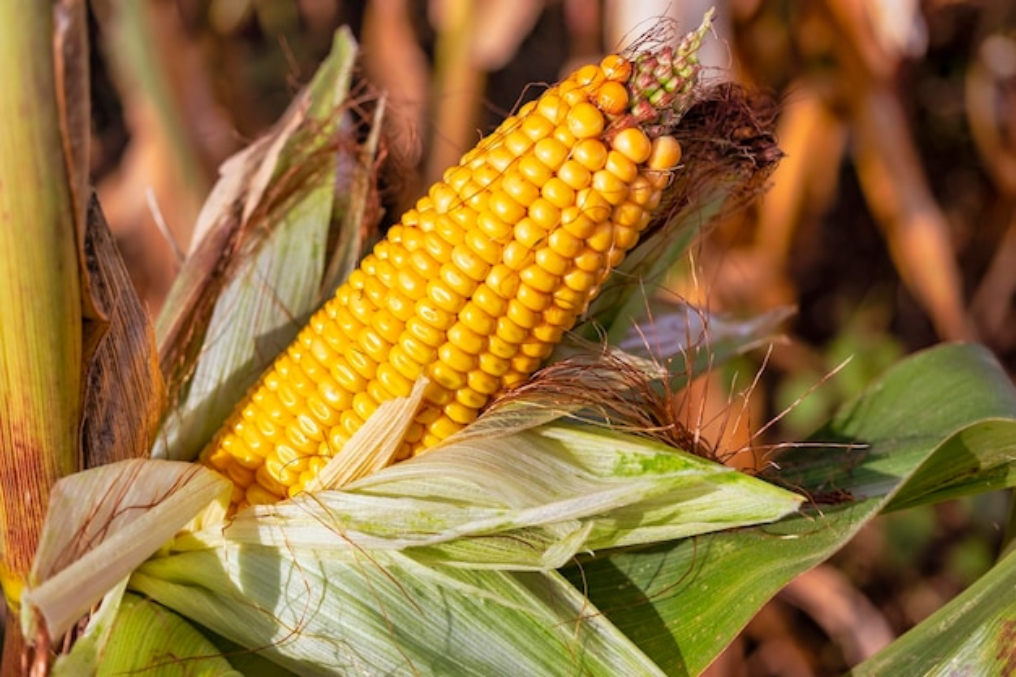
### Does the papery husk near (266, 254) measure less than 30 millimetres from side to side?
No.

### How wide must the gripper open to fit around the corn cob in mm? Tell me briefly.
Best guess: 53 millimetres.

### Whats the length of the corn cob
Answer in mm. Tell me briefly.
178 millimetres, roughly.

